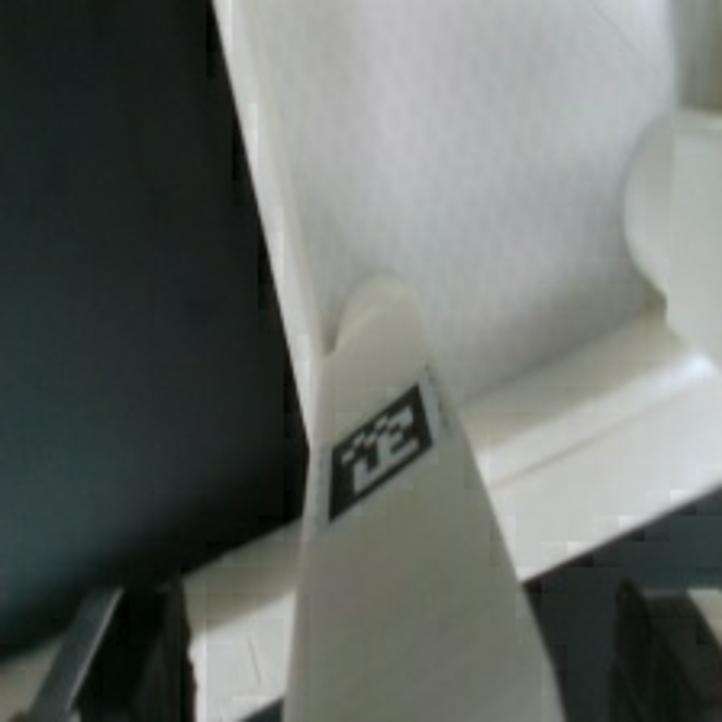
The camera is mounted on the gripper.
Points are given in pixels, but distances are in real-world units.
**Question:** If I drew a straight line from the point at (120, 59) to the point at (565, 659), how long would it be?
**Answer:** 8 in

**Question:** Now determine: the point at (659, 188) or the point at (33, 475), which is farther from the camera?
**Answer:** the point at (33, 475)

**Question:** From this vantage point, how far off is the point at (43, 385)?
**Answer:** 7 in

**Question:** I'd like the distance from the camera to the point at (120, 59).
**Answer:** 7 in

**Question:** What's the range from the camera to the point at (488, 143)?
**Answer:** 7 in

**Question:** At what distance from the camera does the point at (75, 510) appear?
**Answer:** 8 in

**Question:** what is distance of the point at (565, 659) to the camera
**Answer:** 8 in

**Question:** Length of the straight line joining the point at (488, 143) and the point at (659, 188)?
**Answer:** 2 in

